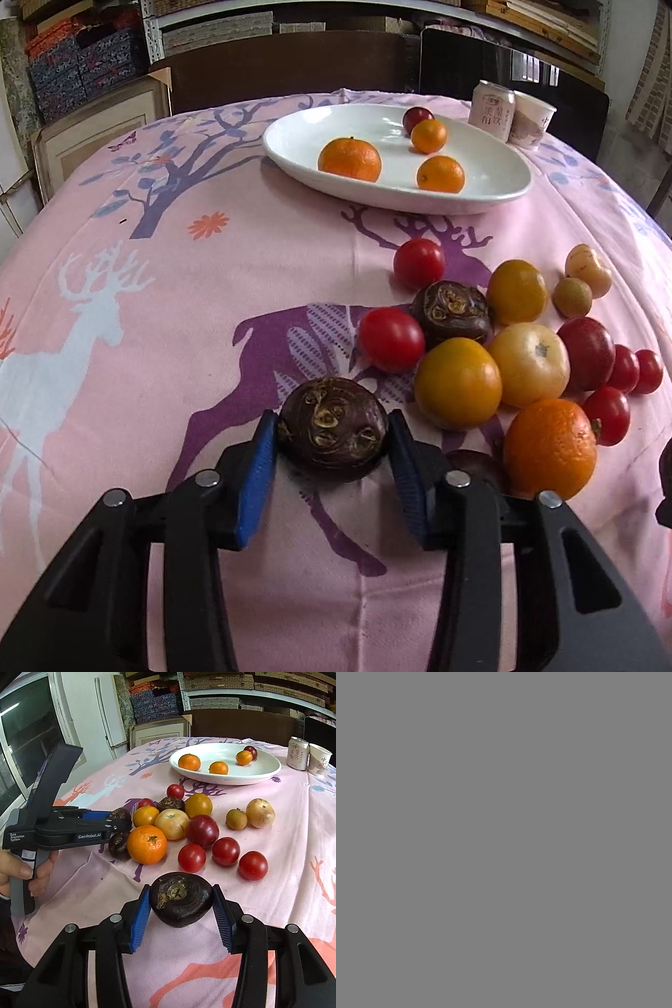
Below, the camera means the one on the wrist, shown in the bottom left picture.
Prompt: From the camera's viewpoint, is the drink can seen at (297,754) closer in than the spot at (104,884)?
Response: no

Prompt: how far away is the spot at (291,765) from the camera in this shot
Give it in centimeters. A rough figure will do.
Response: I'd estimate 31 centimeters.

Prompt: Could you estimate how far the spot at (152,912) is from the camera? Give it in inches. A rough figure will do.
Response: 6 inches or so.

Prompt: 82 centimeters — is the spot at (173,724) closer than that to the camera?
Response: no

